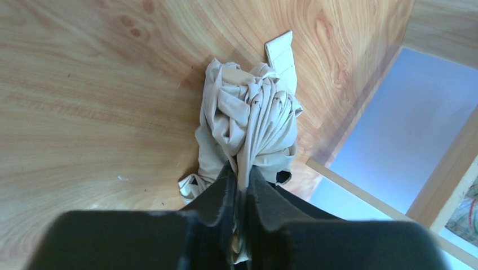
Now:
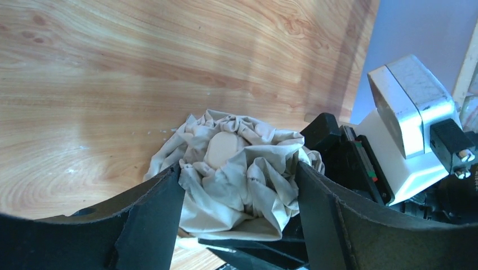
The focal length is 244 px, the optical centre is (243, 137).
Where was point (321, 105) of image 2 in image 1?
[321, 150]
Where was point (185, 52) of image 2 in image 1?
hidden
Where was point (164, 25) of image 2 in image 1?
[259, 48]
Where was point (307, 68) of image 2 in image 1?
[329, 116]
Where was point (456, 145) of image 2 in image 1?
moved
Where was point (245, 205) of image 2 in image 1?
moved
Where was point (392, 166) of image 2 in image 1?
out of view
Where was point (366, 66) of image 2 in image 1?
[359, 120]
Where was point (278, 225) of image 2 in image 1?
moved
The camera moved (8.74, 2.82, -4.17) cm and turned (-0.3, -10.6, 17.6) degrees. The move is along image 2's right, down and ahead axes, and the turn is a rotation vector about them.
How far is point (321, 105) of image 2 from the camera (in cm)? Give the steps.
Same point in image 1: (321, 150)
Lens distortion: small
Without the rotation = (321, 150) rotated by (0.3, 10.6, -17.6) degrees = (374, 116)
Parallax in x = 374 - 321 = 53 px
Pixels from centre = 374 - 243 = 131 px
Depth = (focal length × move right - pixels from centre × move ahead) / parallax = (244 × 8.74 - 131 × (-4.17)) / 53 = (2132.56 - (-546.27)) / 53 = 2678.83 / 53 = 50.5 cm
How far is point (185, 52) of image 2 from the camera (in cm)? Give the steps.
Same point in image 1: hidden, so can't triangulate
Depth by eye ≈ 22.5 cm
